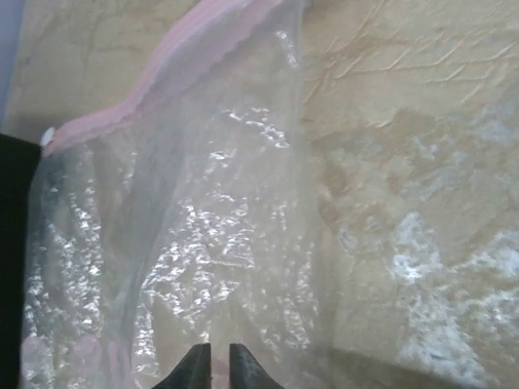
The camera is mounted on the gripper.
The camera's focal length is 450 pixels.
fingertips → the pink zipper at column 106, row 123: 0.202 meters.
